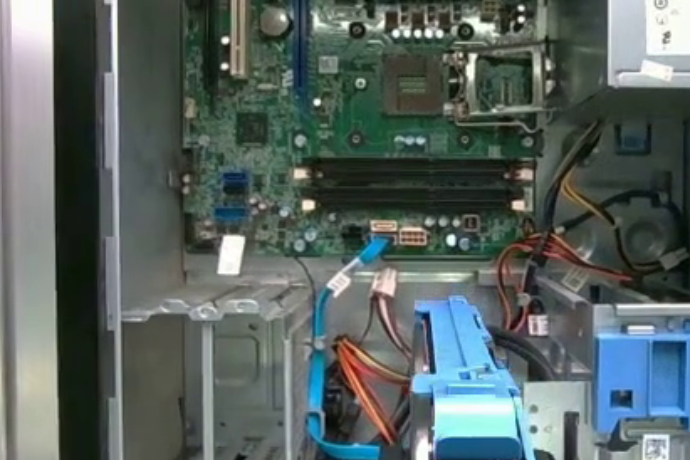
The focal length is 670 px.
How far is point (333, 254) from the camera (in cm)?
46.2
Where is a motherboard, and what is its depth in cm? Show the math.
Pixel: (370, 66)
Edge pixels: (186, 76), (550, 81)
Size in pixels = √((550 − 186)² + (81 − 76)²) = 364 px
Actual size ≈ 24.8 cm
Depth = focal length × actual size ÷ size in pixels = 670 × 24.8 ÷ 364 = 45.6 cm
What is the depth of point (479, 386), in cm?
14.9
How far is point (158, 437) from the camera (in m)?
0.412
